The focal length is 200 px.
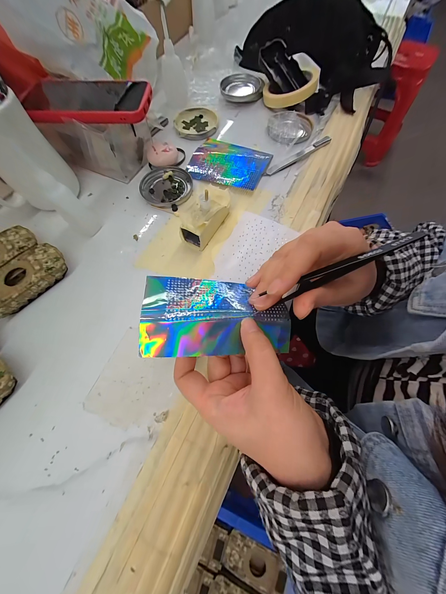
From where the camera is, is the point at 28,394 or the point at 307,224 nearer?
the point at 28,394

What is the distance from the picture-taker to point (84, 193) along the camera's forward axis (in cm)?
31.6

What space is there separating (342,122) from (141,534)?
613 millimetres

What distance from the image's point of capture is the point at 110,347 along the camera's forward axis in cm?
22.6

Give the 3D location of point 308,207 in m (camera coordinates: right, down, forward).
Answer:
(0.126, -0.132, 0.297)

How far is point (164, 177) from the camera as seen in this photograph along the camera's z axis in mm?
321

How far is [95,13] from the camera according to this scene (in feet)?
0.939

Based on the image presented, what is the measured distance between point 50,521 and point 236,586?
31.9cm

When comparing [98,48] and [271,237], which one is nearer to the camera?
[271,237]

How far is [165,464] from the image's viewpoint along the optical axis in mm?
179

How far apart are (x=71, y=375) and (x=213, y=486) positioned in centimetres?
17.9

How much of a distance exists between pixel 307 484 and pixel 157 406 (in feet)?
0.467

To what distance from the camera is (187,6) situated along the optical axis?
508mm

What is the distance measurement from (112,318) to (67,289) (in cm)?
7.3

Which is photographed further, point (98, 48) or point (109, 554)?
point (98, 48)

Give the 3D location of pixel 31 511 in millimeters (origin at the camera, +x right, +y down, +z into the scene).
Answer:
(-167, 187, 176)

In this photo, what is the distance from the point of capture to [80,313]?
0.795 ft

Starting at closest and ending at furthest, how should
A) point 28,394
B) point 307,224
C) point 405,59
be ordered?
point 28,394, point 307,224, point 405,59

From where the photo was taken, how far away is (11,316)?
0.784 ft

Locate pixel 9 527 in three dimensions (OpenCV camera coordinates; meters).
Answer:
(-0.183, 0.198, 0.174)

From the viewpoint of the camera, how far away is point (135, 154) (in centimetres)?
32.2

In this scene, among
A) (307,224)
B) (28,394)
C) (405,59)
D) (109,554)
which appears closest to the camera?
(109,554)

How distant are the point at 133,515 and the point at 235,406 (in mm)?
138
